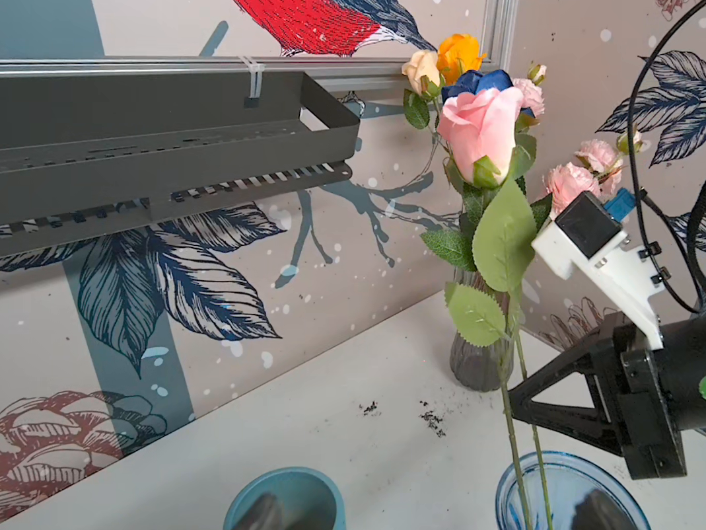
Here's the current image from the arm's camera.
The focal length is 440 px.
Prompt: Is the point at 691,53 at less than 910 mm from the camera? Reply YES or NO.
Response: YES

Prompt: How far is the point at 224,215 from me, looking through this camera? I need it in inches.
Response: approximately 23.7 in

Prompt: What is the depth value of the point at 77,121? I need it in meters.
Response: approximately 0.429 m

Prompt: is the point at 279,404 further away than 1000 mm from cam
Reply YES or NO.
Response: NO

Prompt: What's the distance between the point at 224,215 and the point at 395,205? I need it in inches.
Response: approximately 11.7 in

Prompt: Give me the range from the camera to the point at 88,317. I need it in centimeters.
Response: approximately 55.1 cm

